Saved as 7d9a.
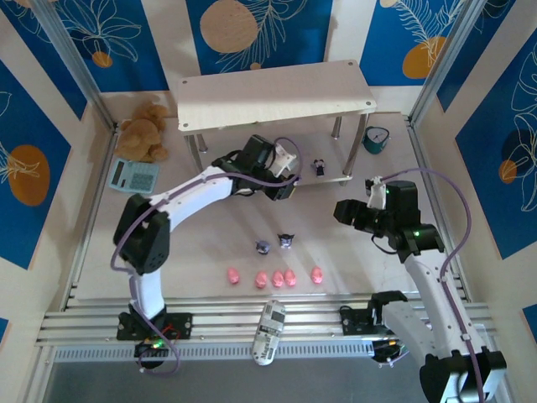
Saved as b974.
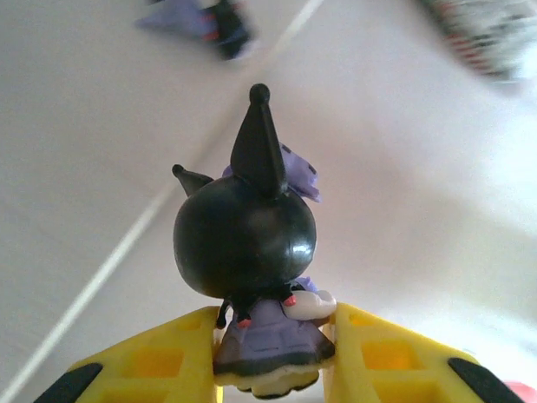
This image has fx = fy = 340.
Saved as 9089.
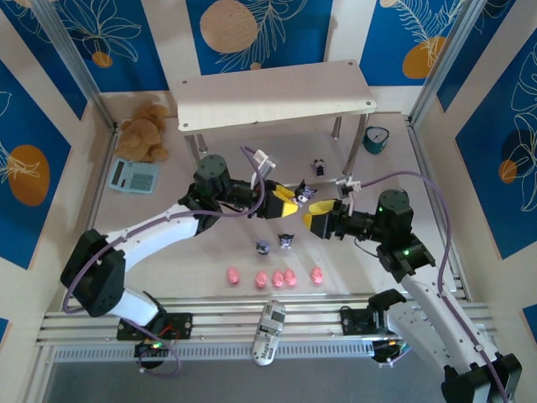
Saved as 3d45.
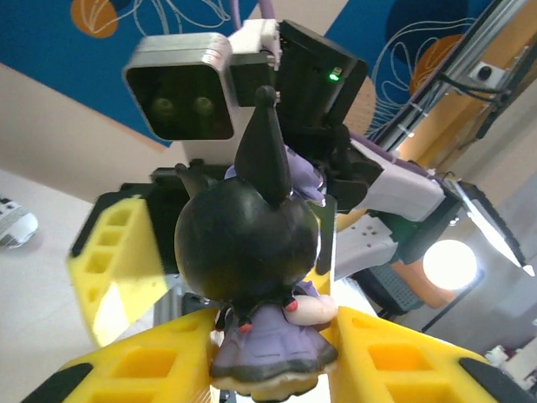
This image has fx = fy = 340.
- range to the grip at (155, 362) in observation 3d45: 7 cm
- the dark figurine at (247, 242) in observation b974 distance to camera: 8 cm
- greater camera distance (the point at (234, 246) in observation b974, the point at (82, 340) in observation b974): The point at (82, 340) in observation b974
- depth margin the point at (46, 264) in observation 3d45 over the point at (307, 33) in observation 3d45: 22 cm
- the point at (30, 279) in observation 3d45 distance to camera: 40 cm
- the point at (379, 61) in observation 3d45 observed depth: 63 cm
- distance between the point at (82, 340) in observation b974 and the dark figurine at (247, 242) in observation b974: 17 cm
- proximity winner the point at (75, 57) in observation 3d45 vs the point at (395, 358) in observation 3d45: The point at (395, 358) in observation 3d45
